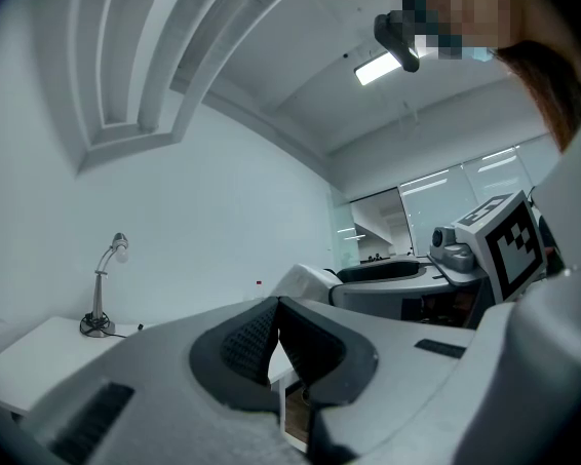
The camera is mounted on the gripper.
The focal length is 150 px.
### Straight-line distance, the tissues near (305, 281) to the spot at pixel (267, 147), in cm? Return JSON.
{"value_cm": 163.5}

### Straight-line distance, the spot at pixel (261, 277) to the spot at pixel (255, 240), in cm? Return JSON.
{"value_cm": 28.2}

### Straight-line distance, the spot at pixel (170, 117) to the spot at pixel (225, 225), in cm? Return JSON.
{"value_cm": 90.4}

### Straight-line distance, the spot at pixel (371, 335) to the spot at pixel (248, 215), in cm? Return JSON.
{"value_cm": 115.8}

